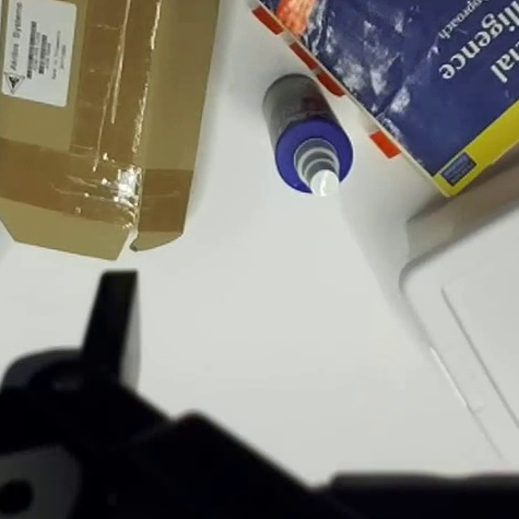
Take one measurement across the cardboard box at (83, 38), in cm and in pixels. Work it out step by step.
True span ≈ 15.3 cm
Edge pixels: (0, 26), (211, 57)
Span in pixels = √((211 − 0)² + (57 − 26)²) = 213 px
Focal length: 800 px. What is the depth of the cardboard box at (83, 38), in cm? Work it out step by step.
Depth = focal length × true span ÷ span in pixels = 800 × 15.3 ÷ 213 = 57.5 cm
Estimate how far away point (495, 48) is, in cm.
59.6
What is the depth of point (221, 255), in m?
0.69
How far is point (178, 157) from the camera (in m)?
0.60
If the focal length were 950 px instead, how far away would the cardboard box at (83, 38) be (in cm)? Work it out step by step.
Depth = focal length × true span ÷ span in pixels = 950 × 15.3 ÷ 213 = 68.2 cm
